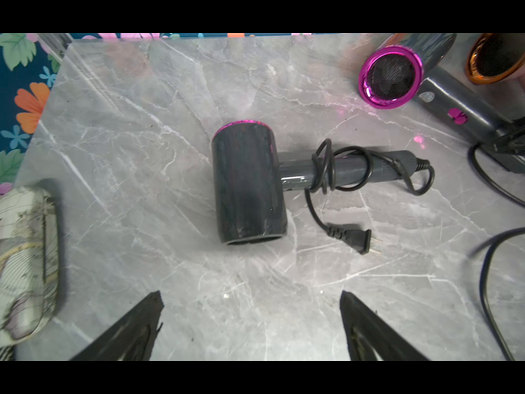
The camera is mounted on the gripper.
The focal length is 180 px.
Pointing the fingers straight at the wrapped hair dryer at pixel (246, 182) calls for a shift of 0.3 inches left and 0.8 inches up.
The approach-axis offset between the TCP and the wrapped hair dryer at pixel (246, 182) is 4.0 inches.
